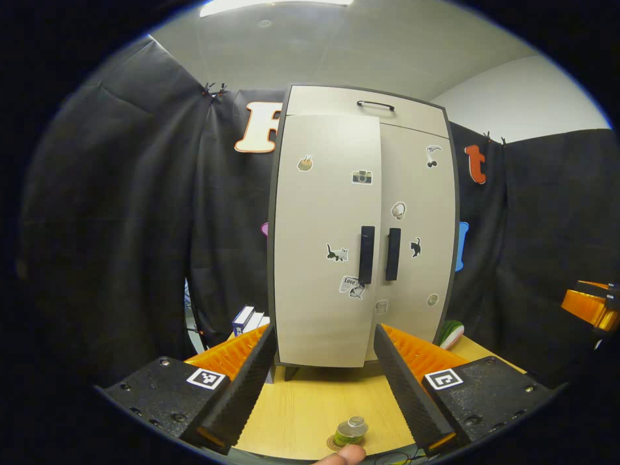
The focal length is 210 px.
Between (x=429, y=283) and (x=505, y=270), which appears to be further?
(x=505, y=270)

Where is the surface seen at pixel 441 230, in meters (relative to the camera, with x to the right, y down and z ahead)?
(0.334, -0.006, 0.458)

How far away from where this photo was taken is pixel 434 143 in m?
0.451

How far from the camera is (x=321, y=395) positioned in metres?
0.477

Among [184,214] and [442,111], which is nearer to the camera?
[442,111]

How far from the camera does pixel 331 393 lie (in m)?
0.481

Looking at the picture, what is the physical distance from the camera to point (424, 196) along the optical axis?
1.485 ft

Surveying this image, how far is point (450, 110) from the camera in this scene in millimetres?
1302

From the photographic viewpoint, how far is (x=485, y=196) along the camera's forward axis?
2.730 ft

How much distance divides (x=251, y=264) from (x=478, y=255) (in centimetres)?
115.5

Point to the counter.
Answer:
[315, 410]

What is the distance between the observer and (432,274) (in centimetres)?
46.3

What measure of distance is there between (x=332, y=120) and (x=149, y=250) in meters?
0.680

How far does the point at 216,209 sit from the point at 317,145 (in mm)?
547

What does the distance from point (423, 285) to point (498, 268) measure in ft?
2.983

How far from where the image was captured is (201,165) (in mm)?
743

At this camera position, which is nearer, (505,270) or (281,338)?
(281,338)

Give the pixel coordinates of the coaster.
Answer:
[336,447]

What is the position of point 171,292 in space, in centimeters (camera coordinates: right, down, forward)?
(-51.2, 24.1, 61.3)
